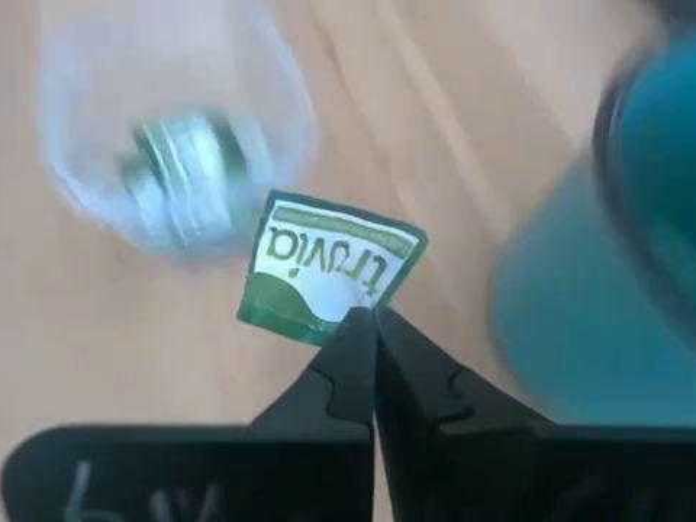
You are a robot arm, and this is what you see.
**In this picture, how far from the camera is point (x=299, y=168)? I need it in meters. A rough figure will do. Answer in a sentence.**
The distance between the lens and point (x=299, y=168) is 0.21 meters.

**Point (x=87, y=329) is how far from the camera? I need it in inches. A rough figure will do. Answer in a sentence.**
Measured from the camera, point (x=87, y=329) is 7 inches away.

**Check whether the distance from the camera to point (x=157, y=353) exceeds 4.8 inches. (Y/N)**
Y

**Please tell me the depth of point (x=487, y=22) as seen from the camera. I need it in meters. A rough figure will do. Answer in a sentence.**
Measured from the camera, point (x=487, y=22) is 0.27 meters away.

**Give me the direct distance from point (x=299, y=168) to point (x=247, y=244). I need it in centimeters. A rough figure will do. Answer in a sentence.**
The actual distance between point (x=299, y=168) and point (x=247, y=244) is close to 4 centimeters.

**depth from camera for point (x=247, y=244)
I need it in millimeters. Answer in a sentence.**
From the viewpoint of this photo, point (x=247, y=244) is 194 millimeters away.

